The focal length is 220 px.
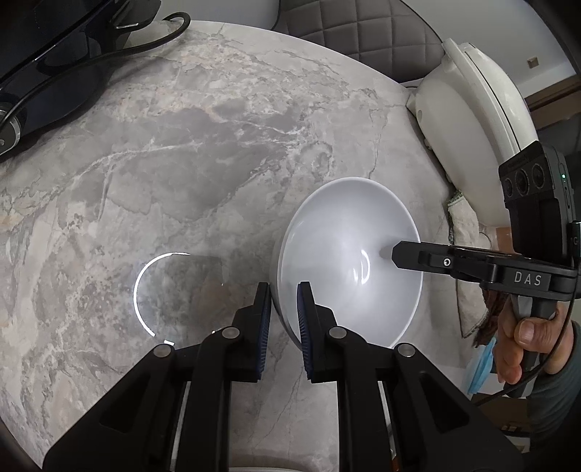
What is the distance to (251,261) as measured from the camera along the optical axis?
17.0 centimetres

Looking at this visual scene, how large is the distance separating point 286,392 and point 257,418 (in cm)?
3.7

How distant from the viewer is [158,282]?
0.14 metres

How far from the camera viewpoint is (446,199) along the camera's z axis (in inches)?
12.08

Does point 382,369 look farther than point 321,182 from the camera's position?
No

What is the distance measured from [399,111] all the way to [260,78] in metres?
0.24

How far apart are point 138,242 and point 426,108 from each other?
391mm

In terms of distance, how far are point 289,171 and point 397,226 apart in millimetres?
103

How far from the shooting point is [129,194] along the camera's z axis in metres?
0.14

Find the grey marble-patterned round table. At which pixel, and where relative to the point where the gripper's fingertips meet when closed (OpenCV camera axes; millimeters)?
(203,145), offset (-67, -108, 39)

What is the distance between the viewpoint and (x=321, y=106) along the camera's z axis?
22.8cm

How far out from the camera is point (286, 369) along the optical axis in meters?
0.16

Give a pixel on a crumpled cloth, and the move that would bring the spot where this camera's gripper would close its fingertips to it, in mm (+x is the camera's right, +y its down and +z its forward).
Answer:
(470, 301), offset (317, 80, 143)

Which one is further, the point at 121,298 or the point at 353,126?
the point at 353,126

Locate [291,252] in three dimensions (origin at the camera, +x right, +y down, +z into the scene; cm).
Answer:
(0.4, 1.2, 14.5)

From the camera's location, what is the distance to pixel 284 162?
19.5cm

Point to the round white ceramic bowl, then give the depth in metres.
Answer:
(349, 261), 0.161 metres

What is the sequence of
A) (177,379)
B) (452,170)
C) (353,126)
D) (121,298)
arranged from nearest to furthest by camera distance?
(177,379), (121,298), (353,126), (452,170)

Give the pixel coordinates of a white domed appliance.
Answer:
[472,123]

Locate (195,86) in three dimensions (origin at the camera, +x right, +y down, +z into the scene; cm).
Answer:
(-8.7, -14.5, 17.4)

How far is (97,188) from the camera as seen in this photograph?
0.424 feet
